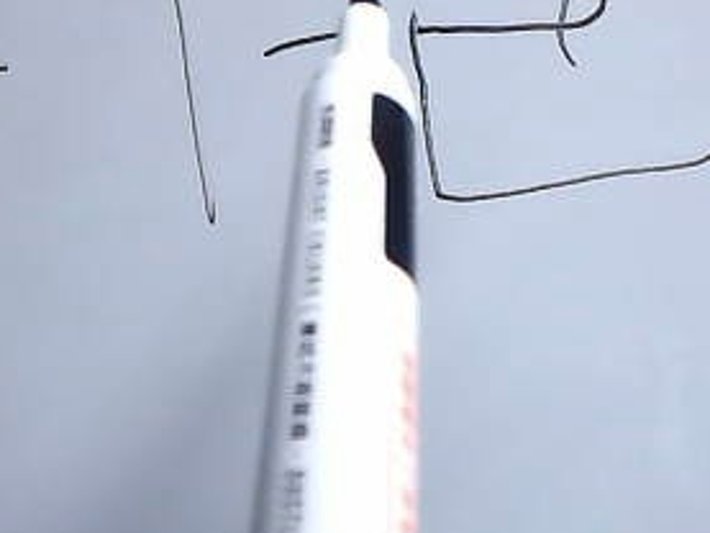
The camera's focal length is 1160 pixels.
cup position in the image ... no cup visible
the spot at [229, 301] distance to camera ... 46 cm
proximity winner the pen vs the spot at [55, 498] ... the pen
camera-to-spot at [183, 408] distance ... 49 cm
